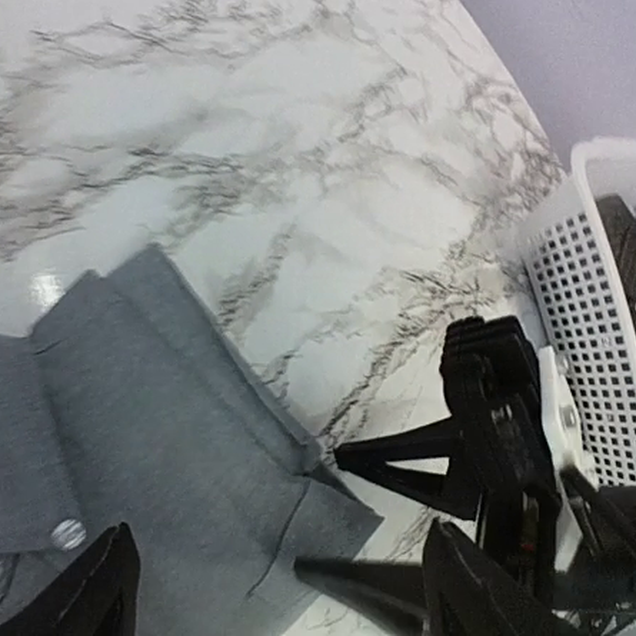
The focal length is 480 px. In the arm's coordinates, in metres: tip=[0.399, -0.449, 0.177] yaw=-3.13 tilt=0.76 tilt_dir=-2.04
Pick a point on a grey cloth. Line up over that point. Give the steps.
Grey cloth: pixel (119, 415)
Where the gripper would land: (165, 476)
Offset right in the picture ~ -0.022 m
Offset up in the picture ~ 0.030 m
Picture right, in the arm's axes = (cos(yaw), sin(yaw)) = (cos(-3.13), sin(-3.13)) = (-1.000, -0.012)
Picture up, in the arm's axes = (-sin(yaw), cos(yaw)) = (0.012, -1.000)
Move = offset right * picture right + offset up * picture up = -0.022 * (-1.000, -0.012) + 0.030 * (0.012, -1.000) = (0.022, -0.030) m
New position = tip + move = (0.399, -0.449) + (0.022, -0.030) = (0.421, -0.479) m
Distance to move = sqrt(0.022**2 + (-0.030)**2) = 0.037 m
Lined up before the move (within 0.02 m)? 0.037 >= 0.02, so no
